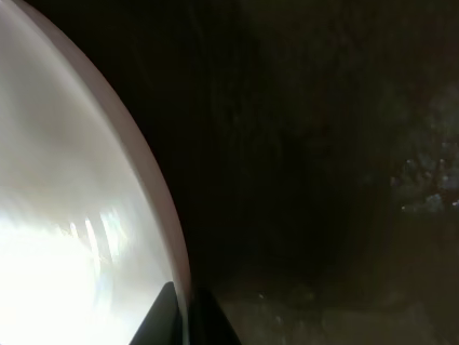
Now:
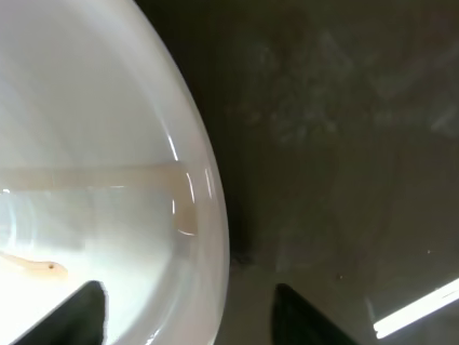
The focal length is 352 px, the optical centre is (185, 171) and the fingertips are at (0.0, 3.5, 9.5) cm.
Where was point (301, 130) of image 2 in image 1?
[435, 199]
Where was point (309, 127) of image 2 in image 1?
[445, 196]
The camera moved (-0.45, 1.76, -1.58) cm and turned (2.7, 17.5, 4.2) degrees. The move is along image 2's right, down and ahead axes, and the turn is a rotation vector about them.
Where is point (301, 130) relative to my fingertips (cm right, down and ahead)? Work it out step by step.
Match in image 1: (435, 199)
Lens distortion: small
Corrected for the turn = (435, 199) rotated by (-2.7, -17.5, -4.2) degrees = (301, 198)
Parallax in y = 198 - 130 = 68 px
Pixels from centre = 198 - 171 = 27 px
Depth = (focal length * move down - pixels from centre * move ahead) / parallax = (352 * 1.76 - 27 * (-1.58)) / 68 = (619.52 - (-42.66)) / 68 = 662.18 / 68 = 9.7 cm
Right of the camera = (x - centre x) * depth / focal length = (301 - 185) * 9.7 / 352 = 3.2 cm
Down from the camera = (y - centre y) * depth / focal length = (130 - 171) * 9.7 / 352 = -1.1 cm
Offset = (right, down, depth) - fingertips = (3.2, -1.1, 9.7) - (0.0, 3.5, 9.5) = (3.2, -4.6, 0.2) cm
Between the fingers? no
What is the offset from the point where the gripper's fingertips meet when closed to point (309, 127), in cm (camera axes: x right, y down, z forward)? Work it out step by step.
Match in image 1: (445, 196)
Lens distortion: small
Corrected for the turn = (445, 196) rotated by (-2.7, -17.5, -4.2) degrees = (308, 195)
Parallax in y = 195 - 127 = 68 px
Pixels from centre = 195 - 171 = 24 px
Depth = (focal length * move down - pixels from centre * move ahead) / parallax = (352 * 1.76 - 24 * (-1.58)) / 68 = (619.52 - (-37.92)) / 68 = 657.44 / 68 = 9.7 cm
Right of the camera = (x - centre x) * depth / focal length = (309 - 185) * 9.7 / 352 = 3.4 cm
Down from the camera = (y - centre y) * depth / focal length = (127 - 171) * 9.7 / 352 = -1.2 cm
Offset = (right, down, depth) - fingertips = (3.4, -1.2, 9.7) - (0.0, 3.5, 9.5) = (3.4, -4.7, 0.2) cm
Between the fingers? no
